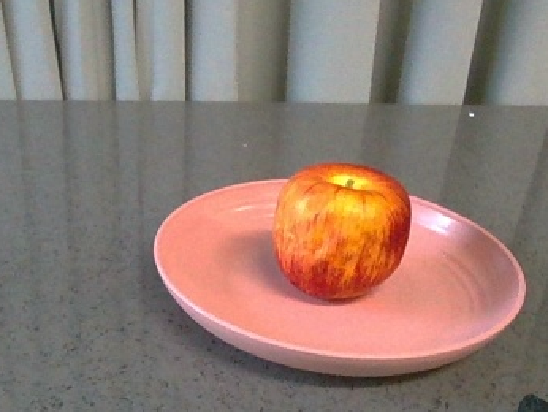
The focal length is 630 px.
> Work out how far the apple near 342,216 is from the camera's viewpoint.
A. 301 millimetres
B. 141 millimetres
A. 301 millimetres
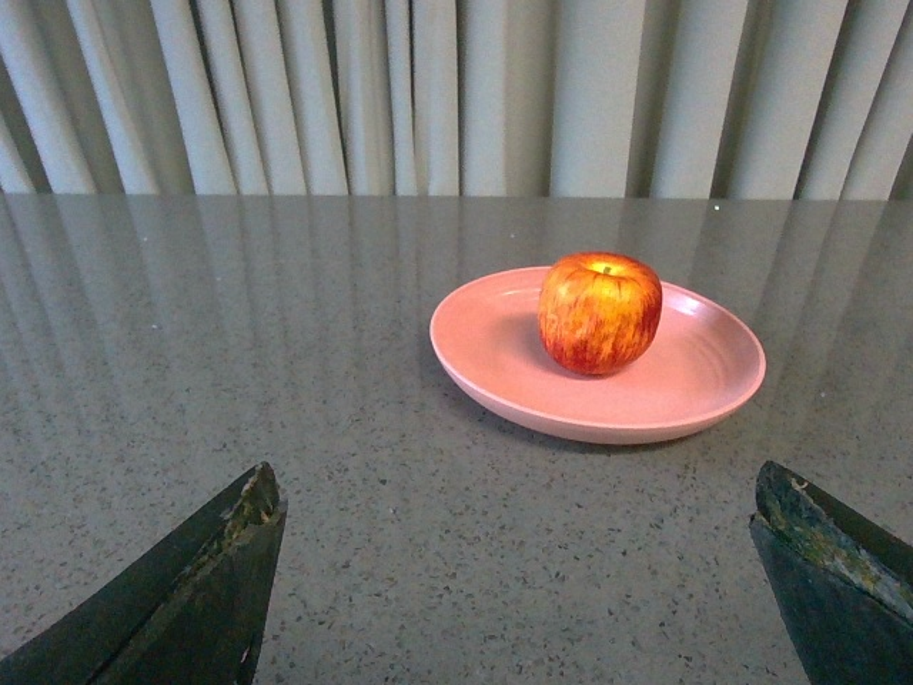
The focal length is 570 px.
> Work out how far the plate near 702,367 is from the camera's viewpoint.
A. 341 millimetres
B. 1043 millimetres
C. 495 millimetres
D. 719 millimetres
A. 341 millimetres
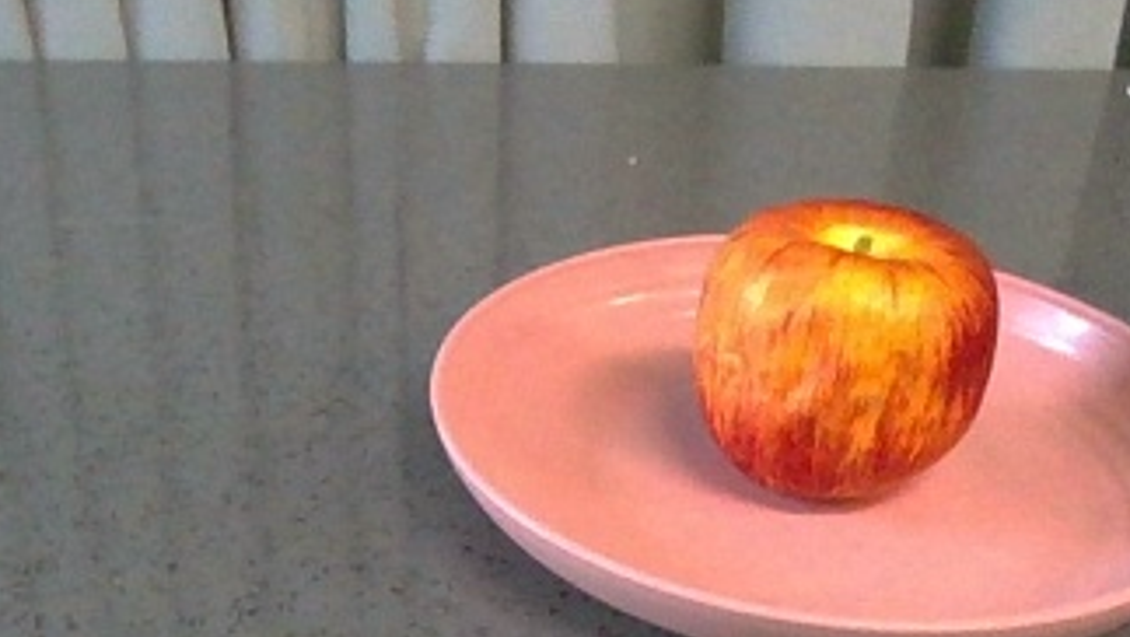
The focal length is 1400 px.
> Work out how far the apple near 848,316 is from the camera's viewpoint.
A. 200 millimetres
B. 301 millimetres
B. 301 millimetres
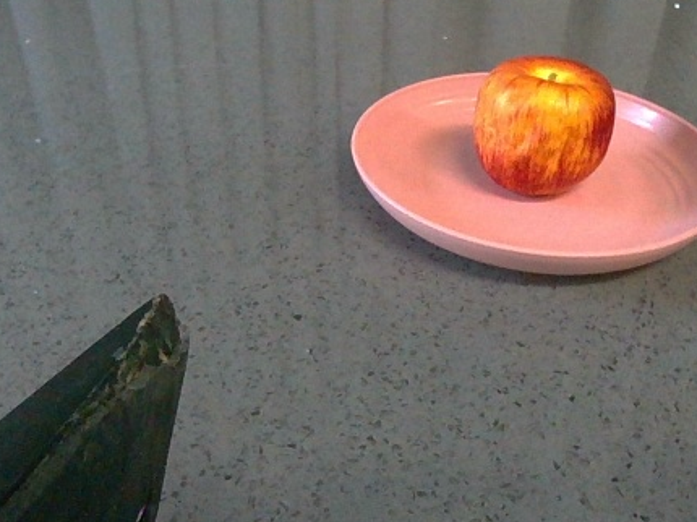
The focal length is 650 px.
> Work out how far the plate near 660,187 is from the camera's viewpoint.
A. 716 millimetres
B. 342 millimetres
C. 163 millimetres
B. 342 millimetres
